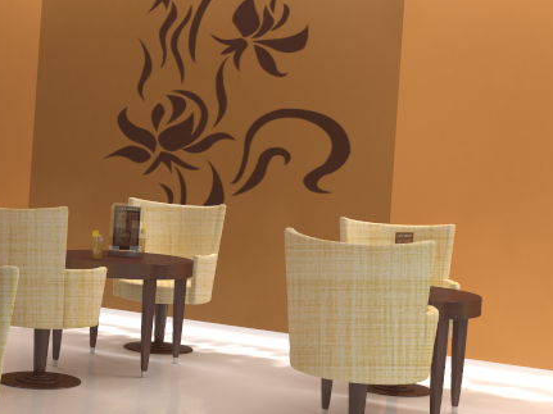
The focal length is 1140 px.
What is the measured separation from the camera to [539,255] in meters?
7.57

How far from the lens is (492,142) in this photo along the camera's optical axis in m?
7.69

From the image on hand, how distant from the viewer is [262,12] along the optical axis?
8.38 m

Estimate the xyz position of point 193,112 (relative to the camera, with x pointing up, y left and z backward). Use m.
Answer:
(0.72, 0.64, -8.63)

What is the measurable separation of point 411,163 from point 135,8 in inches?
101

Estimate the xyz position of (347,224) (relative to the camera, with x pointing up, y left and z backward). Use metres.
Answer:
(-0.11, -0.44, -7.13)

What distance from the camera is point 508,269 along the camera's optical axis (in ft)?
25.1

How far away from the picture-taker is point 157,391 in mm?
6405

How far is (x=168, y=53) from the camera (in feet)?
28.6

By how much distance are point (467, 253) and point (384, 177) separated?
0.78 meters

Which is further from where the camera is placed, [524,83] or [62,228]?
[524,83]

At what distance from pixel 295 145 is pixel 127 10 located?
181 cm

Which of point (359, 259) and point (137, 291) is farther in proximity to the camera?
point (137, 291)

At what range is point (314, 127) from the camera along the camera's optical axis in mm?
8209

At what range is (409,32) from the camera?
7.92m

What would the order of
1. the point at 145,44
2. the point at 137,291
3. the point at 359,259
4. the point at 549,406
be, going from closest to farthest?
1. the point at 359,259
2. the point at 549,406
3. the point at 137,291
4. the point at 145,44

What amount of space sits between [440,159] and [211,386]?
2342 millimetres

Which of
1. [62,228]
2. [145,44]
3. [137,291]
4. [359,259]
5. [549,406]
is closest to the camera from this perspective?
[359,259]

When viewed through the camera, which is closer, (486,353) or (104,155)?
(486,353)

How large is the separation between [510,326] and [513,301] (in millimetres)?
164

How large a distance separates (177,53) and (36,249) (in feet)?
9.95

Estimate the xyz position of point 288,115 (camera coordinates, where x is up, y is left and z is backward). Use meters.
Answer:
(0.67, -0.08, -8.30)

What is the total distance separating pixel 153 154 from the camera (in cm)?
877
